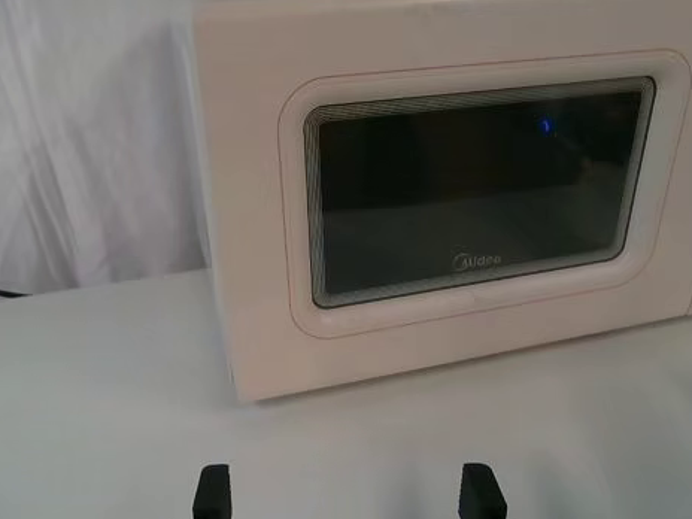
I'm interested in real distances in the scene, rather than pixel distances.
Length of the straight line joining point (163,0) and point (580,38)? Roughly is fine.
398 mm
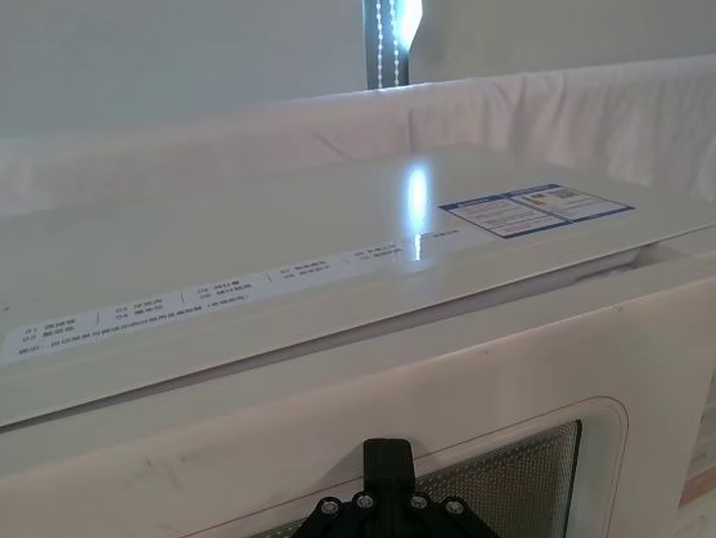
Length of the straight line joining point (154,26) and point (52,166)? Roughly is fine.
282 mm
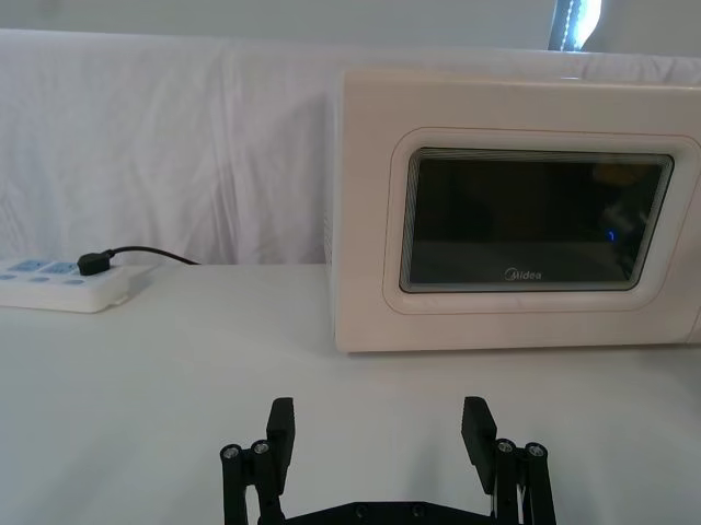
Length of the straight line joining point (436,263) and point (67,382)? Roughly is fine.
329 mm
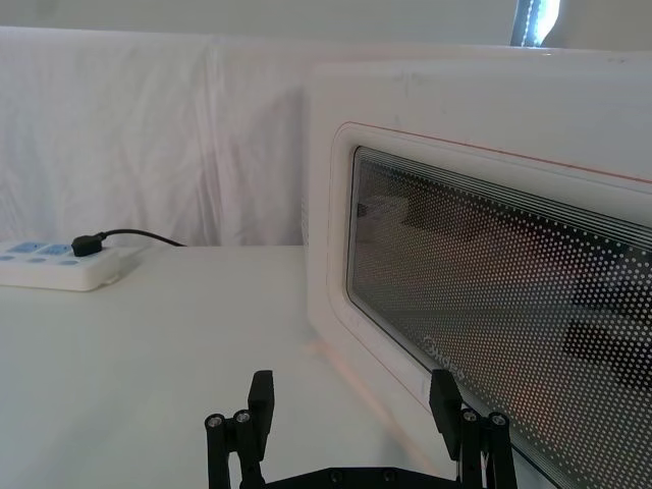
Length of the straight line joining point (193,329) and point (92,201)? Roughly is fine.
356 mm
